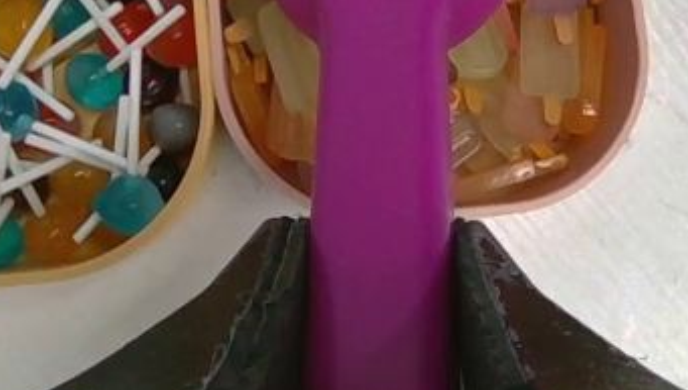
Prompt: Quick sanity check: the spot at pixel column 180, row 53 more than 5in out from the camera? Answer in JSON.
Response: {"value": true}

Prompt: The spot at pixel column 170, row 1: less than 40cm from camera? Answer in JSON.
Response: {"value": true}

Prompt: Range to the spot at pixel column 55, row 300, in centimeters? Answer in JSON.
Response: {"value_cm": 23.4}

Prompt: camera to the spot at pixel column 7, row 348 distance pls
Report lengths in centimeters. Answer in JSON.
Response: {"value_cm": 23.3}

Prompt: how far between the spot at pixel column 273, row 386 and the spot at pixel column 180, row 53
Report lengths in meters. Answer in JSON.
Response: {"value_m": 0.138}

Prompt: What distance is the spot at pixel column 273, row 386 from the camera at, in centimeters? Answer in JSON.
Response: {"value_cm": 9.1}

